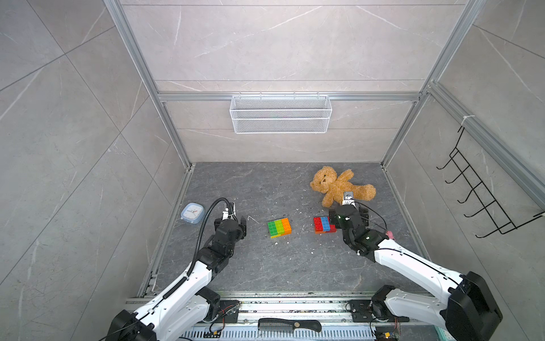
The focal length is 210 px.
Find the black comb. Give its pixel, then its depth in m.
(265, 323), 0.723 m
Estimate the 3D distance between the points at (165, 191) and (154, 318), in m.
0.71
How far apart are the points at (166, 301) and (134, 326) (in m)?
0.07
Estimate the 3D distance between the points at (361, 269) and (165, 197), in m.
0.97
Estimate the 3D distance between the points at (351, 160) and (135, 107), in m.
1.12
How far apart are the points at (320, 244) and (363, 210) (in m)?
0.27
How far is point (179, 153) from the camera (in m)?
1.17
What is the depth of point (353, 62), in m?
0.84
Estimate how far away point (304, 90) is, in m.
0.93
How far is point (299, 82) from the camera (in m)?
0.90
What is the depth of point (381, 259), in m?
0.56
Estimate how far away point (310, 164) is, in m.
1.24
